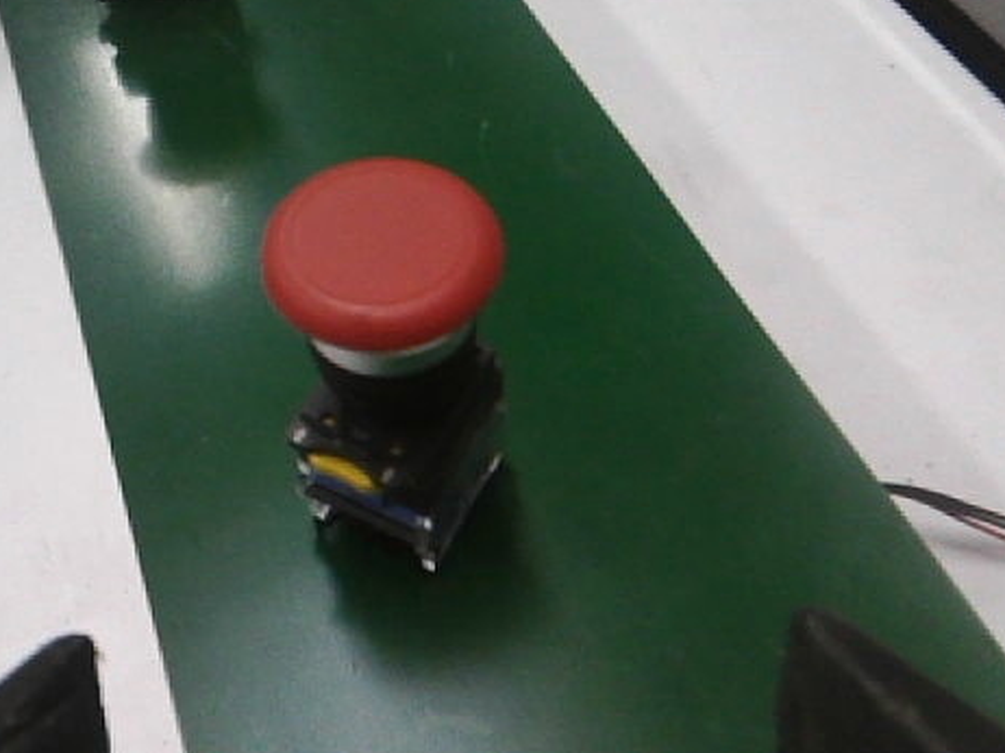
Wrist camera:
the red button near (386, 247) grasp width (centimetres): 4
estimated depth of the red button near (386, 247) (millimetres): 169
